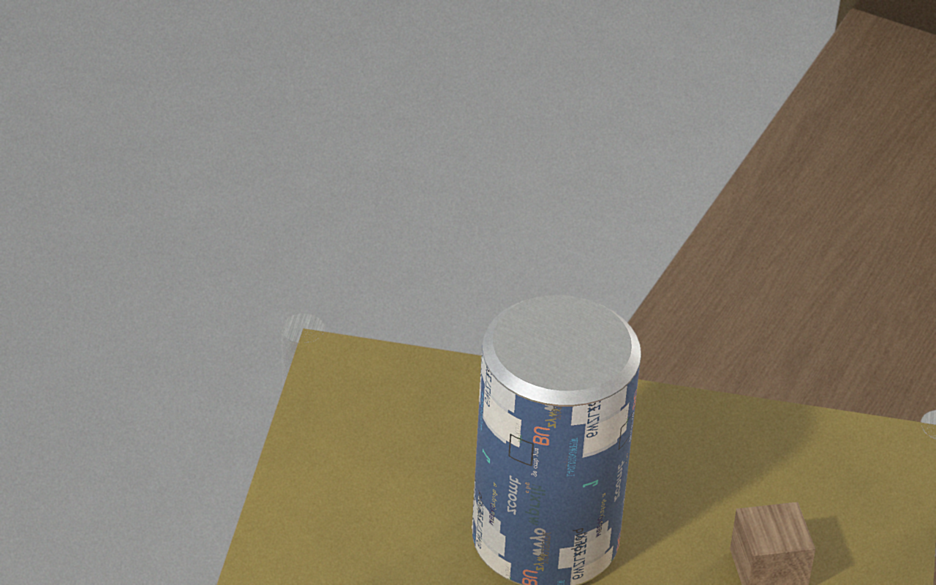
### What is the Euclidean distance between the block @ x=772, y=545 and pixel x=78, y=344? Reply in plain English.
The block @ x=772, y=545 and pixel x=78, y=344 are 2.10 m apart.

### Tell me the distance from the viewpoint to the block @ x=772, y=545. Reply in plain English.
From where the picture was taken, the block @ x=772, y=545 is about 1.11 m away.

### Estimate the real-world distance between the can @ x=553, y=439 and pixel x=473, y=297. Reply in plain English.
Pixel x=473, y=297 lies at a distance from the can @ x=553, y=439 of about 2.15 m.

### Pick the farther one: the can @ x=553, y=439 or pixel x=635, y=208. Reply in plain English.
Of the can @ x=553, y=439 and pixel x=635, y=208, the camera is farther from pixel x=635, y=208.

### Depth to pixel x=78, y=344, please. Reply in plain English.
The depth at pixel x=78, y=344 is 3.12 m.

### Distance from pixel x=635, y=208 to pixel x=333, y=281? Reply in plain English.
The segment joining pixel x=333, y=281 and pixel x=635, y=208 has a length of 0.42 m.

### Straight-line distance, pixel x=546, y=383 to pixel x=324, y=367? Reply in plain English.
The real-world distance between pixel x=546, y=383 and pixel x=324, y=367 is approximately 0.20 m.

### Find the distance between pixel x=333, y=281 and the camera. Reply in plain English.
Along the camera's viewing axis, pixel x=333, y=281 is 3.22 m out.

